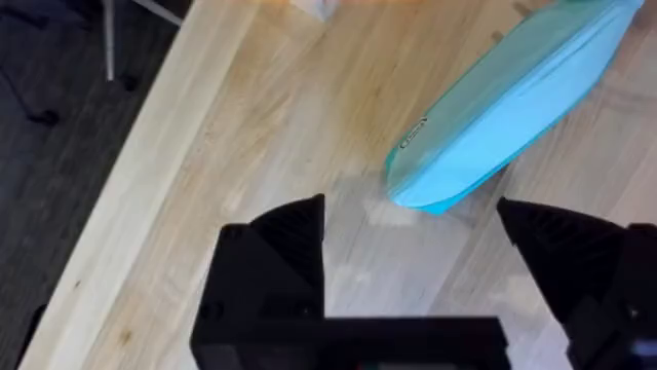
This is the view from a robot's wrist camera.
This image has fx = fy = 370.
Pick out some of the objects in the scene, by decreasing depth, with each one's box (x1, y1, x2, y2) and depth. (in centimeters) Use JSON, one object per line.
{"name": "office chair", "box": [0, 5, 60, 126], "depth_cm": 163.8}
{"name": "office chair", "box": [103, 0, 182, 90], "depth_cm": 155.1}
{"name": "light blue pouch", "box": [386, 0, 643, 214], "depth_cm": 26.1}

